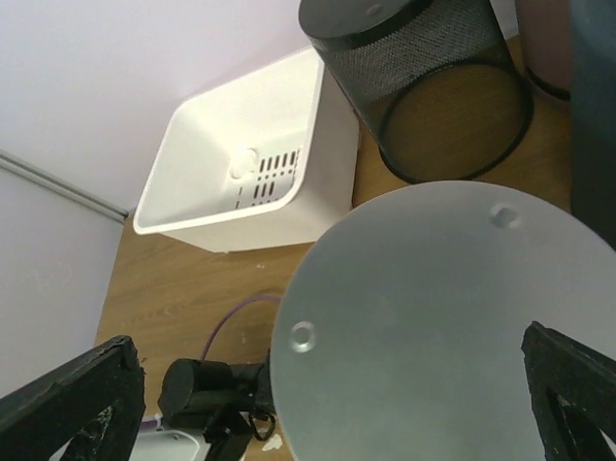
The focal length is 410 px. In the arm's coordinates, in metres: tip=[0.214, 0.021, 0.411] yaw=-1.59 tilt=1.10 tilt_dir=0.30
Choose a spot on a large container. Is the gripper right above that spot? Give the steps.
Large container: pixel (409, 40)
Spot straight below the gripper: (548, 432)
Error right in the image ≈ -0.012 m
Error up in the image ≈ 0.332 m
Image right, in the arm's axes = (cos(yaw), sin(yaw)) = (cos(-1.59), sin(-1.59)) = (-0.019, -1.000)
Image up, in the arm's axes = (-sin(yaw), cos(yaw)) = (1.000, -0.019)
Move = error right × image right + error up × image up = -0.012 × (-0.019, -1.000) + 0.332 × (1.000, -0.019) = (0.332, 0.006) m
Target = tip + move = (0.214, 0.021) + (0.332, 0.006) = (0.546, 0.027) m
Distance to move = √(0.332² + 0.006²) = 0.332 m
Lined up (within 0.02 m)? 0.332 ≥ 0.02, so no
